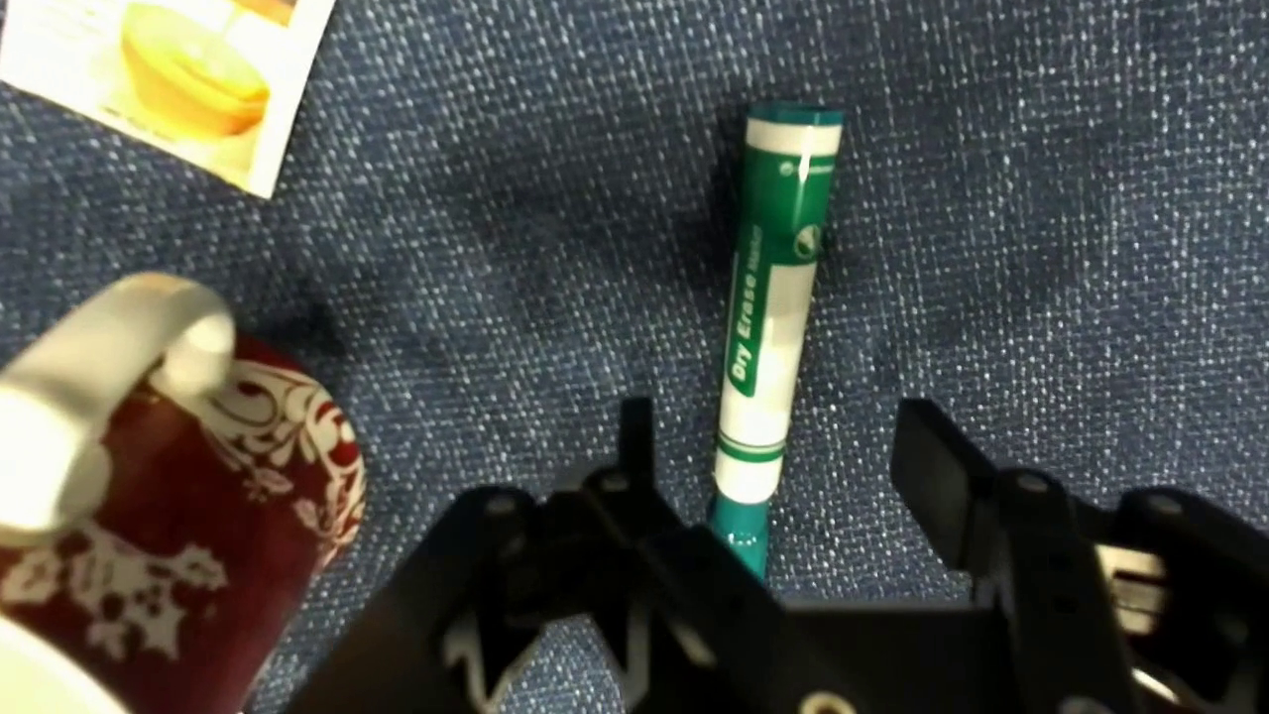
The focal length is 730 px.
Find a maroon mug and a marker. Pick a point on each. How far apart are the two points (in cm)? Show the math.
Maroon mug: pixel (150, 527), depth ≈ 12.2 cm
Marker: pixel (778, 317), depth ≈ 16.4 cm
Difference across the image ≈ 11.9 cm
Depth difference = 16.4 − 12.2 = 4.2 cm
Straight-line distance = √(difference across the image² + depth difference²) = √(11.9² + 4.2²) = 12.6 cm
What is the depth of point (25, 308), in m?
0.170
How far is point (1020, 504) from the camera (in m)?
0.117
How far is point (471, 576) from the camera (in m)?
0.098
